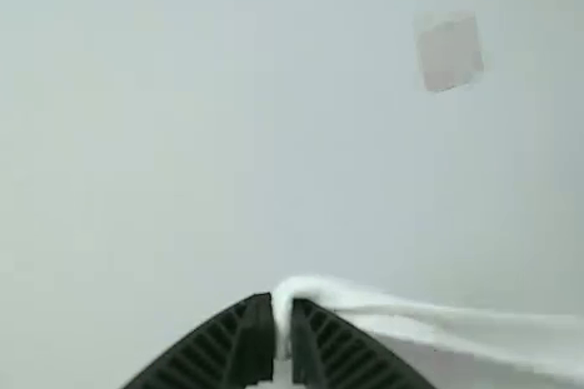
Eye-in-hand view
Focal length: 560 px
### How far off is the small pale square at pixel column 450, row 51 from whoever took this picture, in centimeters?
50.6

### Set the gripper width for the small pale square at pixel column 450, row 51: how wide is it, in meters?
0.056

